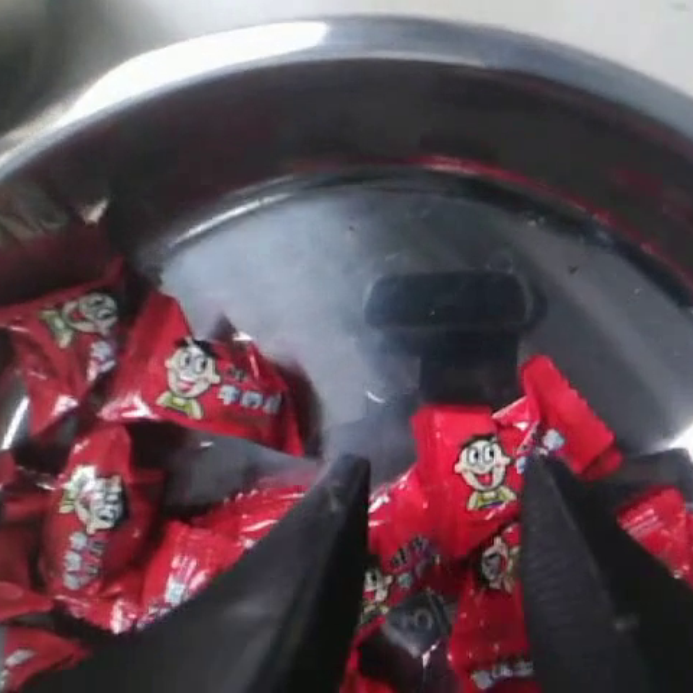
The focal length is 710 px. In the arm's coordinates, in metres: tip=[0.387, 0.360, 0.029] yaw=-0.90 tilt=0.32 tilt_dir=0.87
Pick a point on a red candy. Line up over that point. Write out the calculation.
Red candy: pixel (478, 462)
Spot straight below the gripper: (455, 465)
Gap right in the picture: about 0.005 m
Gap up in the picture: about 0.001 m
Picture right, in the arm's axes = (cos(yaw), sin(yaw)) = (cos(-0.90), sin(-0.90)) = (0.622, -0.783)
Picture up, in the arm's axes = (-sin(yaw), cos(yaw)) = (0.783, 0.622)
Move = gap right * picture right + gap up * picture up = 0.005 * (0.622, -0.783) + 0.001 * (0.783, 0.622) = (0.004, -0.003) m
Goal = tip + move = (0.387, 0.360) + (0.004, -0.003) = (0.391, 0.357) m
Distance to move = sqrt(0.004^2 + (-0.003)^2) = 0.005 m
Lined up before the move (within 0.02 m)? 0.005 < 0.02, so yes
